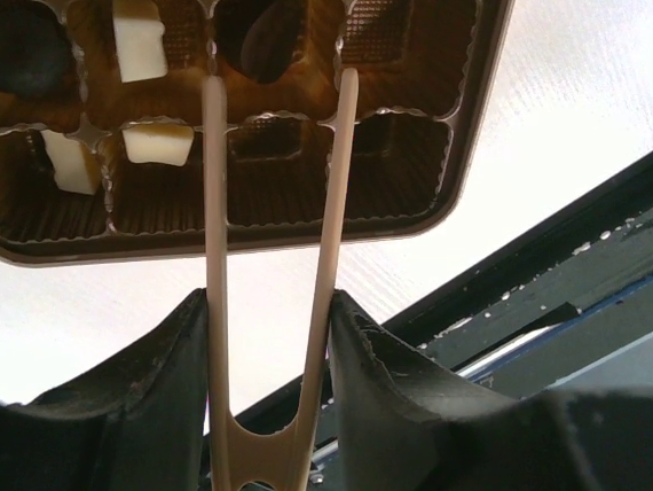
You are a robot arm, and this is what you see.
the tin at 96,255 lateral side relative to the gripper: left
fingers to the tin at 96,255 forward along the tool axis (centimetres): 3
